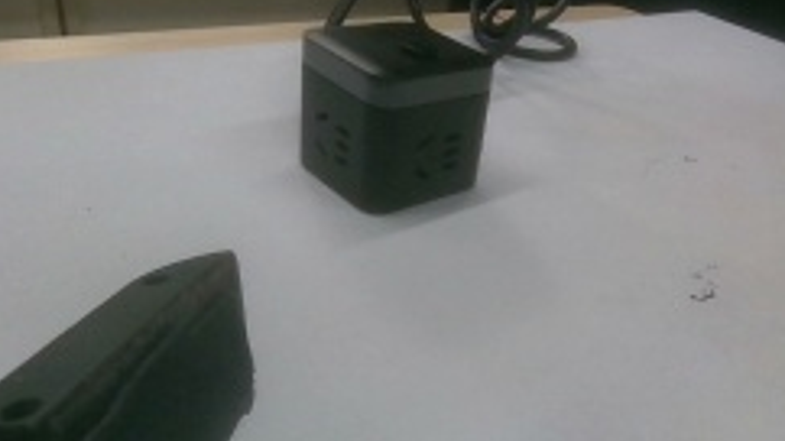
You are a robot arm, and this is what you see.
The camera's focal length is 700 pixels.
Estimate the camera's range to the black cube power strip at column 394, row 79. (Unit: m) 0.249 meters
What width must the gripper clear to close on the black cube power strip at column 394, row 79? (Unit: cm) 7.3 centimeters
